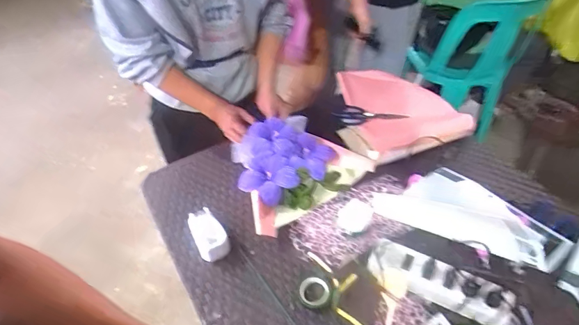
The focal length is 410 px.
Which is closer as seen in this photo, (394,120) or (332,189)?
(332,189)

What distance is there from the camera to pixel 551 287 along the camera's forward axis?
80.0 cm

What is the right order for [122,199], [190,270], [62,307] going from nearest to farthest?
[62,307]
[190,270]
[122,199]

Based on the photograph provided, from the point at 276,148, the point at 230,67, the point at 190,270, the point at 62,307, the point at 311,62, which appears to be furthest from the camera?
the point at 311,62

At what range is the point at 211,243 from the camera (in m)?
0.780

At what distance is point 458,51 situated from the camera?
93.74 inches

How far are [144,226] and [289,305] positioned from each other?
1328 millimetres

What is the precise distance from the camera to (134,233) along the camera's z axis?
1870mm

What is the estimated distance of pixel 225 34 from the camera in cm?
97.2

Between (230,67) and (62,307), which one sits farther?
(230,67)

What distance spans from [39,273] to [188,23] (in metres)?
0.658

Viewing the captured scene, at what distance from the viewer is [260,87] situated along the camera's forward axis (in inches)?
42.65

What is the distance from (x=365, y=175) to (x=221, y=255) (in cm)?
36.3

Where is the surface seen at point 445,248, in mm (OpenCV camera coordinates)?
(314, 174, 826)

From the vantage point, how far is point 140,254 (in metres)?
1.810

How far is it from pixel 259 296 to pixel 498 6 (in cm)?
213.8

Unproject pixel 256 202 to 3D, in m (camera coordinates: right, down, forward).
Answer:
(-0.066, 0.080, 0.831)

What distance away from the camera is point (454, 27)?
89.10 inches

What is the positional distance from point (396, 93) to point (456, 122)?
0.223 meters

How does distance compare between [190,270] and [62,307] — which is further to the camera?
[190,270]

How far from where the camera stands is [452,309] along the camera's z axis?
2.387ft

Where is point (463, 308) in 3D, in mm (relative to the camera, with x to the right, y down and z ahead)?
(306, 257, 718)

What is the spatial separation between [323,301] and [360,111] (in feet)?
1.945
